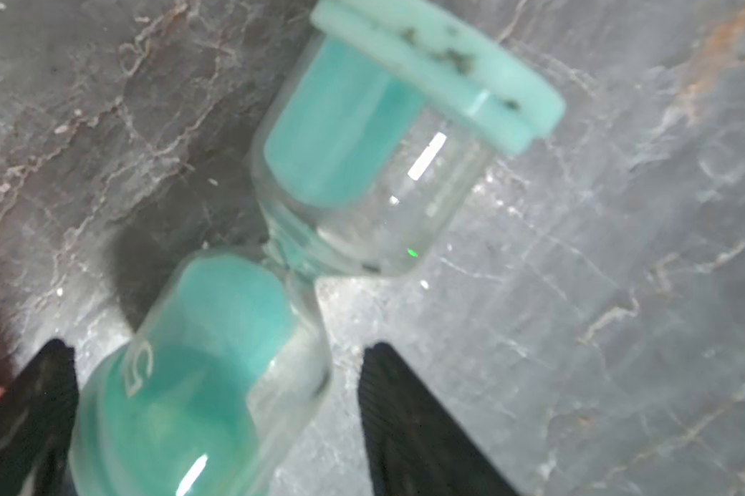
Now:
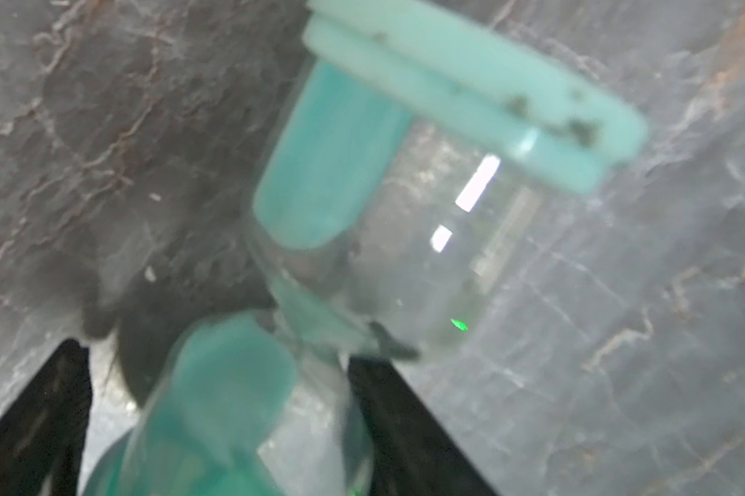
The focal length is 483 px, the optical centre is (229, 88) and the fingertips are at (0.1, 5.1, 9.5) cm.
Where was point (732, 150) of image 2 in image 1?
[704, 151]
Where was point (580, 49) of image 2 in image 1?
[571, 63]
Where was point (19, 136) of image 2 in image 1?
[103, 128]
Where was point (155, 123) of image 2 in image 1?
[215, 119]
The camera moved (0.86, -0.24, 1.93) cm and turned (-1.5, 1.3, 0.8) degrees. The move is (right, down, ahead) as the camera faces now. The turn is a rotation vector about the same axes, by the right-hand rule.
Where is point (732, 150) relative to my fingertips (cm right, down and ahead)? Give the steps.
Same point in image 1: (704, 151)
Lens distortion: small
Without the rotation = (704, 151) rotated by (1.5, -1.3, -0.8) degrees = (682, 131)
Parallax in x = 682 − 732 = -50 px
Pixels from centre = 682 − 229 = 453 px
Depth = (focal length × move right − pixels from centre × move ahead) / parallax = (483 × 0.86 − 453 × 1.93) / (-50) = (415.38 − 874.29) / (-50) = -458.91 / (-50) = 9.2 cm
Right of the camera = (x − centre x) × depth / focal length = (732 − 229) × 9.2 / 483 = 9.6 cm
Down from the camera = (y − centre y) × depth / focal length = (150 − 88) × 9.2 / 483 = 1.2 cm
Offset = (right, down, depth) − fingertips = (9.6, 1.2, 9.2) − (0.1, 5.1, 9.5) = (9.5, -3.9, -0.3) cm
Would the fingertips close on that exact spot? no
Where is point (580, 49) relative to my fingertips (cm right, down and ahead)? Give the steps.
Same point in image 1: (571, 63)
Lens distortion: small
Without the rotation = (571, 63) rotated by (1.5, -1.3, -0.8) degrees = (555, 46)
Parallax in x = 555 − 580 = -25 px
Pixels from centre = 555 − 229 = 326 px
Depth = (focal length × move right − pixels from centre × move ahead) / parallax = (483 × 0.86 − 326 × 1.93) / (-25) = (415.38 − 629.18) / (-25) = -213.8 / (-25) = 8.6 cm
Right of the camera = (x − centre x) × depth / focal length = (580 − 229) × 8.6 / 483 = 6.2 cm
Down from the camera = (y − centre y) × depth / focal length = (49 − 88) × 8.6 / 483 = -0.7 cm
Offset = (right, down, depth) − fingertips = (6.2, -0.7, 8.6) − (0.1, 5.1, 9.5) = (6.1, -5.8, -0.9) cm
Would the fingertips close on that exact spot? no
